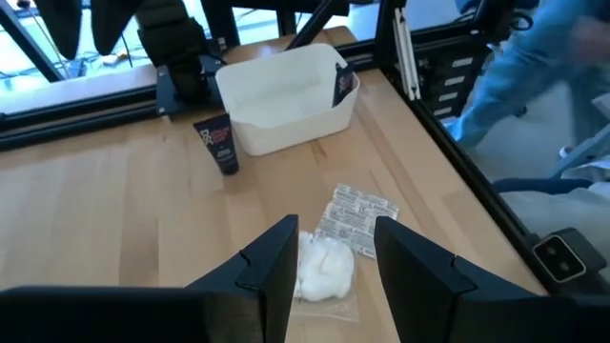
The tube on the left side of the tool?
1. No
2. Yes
2
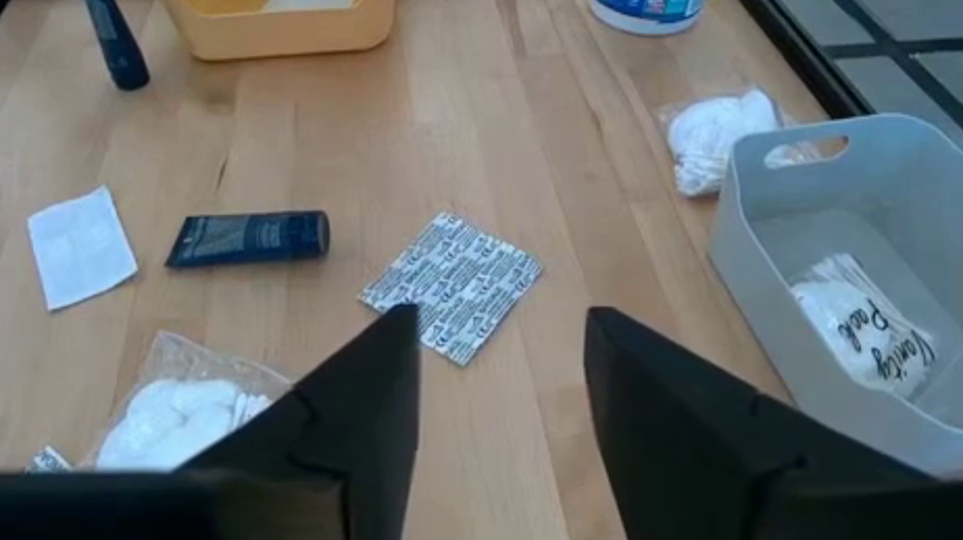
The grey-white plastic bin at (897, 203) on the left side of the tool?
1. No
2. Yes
1
